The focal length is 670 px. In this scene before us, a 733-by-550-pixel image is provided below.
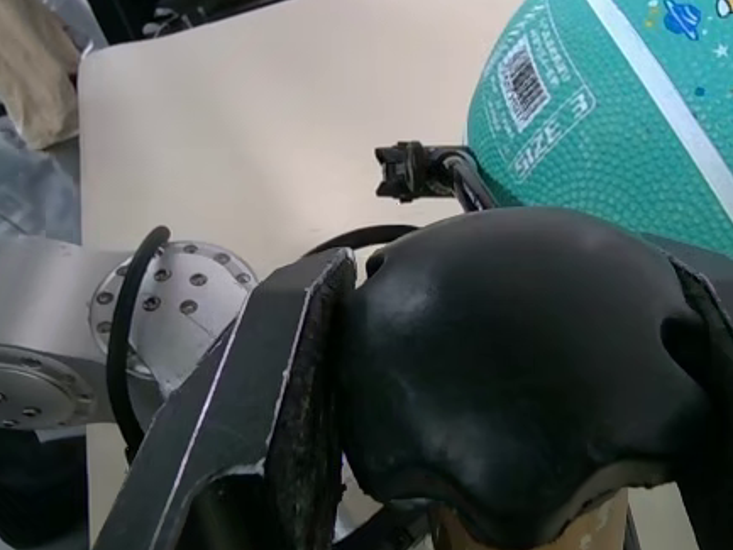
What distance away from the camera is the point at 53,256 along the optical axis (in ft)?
0.806

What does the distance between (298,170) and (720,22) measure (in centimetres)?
31.1

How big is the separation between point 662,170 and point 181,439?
0.127m

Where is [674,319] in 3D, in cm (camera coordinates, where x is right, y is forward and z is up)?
(3.3, 6.8, -0.5)

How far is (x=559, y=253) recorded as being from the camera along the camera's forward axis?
0.072 metres

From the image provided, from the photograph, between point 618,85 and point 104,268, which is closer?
point 618,85

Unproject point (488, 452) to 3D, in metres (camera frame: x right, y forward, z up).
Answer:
(0.011, 0.062, -0.016)

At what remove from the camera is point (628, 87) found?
15.4 centimetres

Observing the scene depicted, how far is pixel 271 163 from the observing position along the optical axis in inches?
17.47

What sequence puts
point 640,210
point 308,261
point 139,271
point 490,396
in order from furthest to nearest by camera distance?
1. point 139,271
2. point 640,210
3. point 308,261
4. point 490,396

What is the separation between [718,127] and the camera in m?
0.143

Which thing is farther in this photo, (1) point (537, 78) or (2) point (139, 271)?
(2) point (139, 271)

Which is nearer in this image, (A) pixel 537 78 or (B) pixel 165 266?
(A) pixel 537 78

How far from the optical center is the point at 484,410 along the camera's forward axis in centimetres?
6.3

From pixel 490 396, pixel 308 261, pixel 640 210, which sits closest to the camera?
pixel 490 396

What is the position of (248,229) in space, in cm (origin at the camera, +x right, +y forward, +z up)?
(-6.9, 39.4, 2.7)

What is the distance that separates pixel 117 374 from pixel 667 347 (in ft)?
0.592

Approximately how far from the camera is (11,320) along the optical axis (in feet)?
0.748

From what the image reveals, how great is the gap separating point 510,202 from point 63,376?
0.157m

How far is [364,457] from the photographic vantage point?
6.9cm

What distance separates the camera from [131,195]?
0.456m

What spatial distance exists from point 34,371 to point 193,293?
0.057 metres
